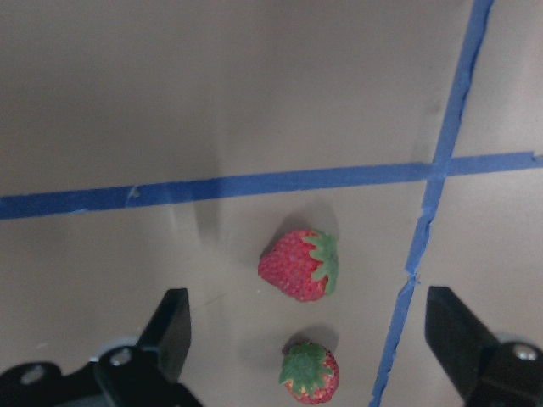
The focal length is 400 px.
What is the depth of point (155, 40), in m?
0.132
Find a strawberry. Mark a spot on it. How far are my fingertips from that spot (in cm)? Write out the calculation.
Where the fingertips would meet: pixel (306, 298), depth ≈ 15.9 cm
Strawberry: pixel (300, 264), depth ≈ 16.2 cm
Ahead = object depth - fingertip depth = 16.2 - 15.9 = 0.3 cm
Right of the fingertips ≈ -0.2 cm
Down from the fingertips ≈ -1.3 cm
Total distance = √(ahead² + right² + down²) = √(0.3² + (-0.2)² + (-1.3)²) = 1.3 cm
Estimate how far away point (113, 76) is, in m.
0.134
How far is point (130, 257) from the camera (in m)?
0.168
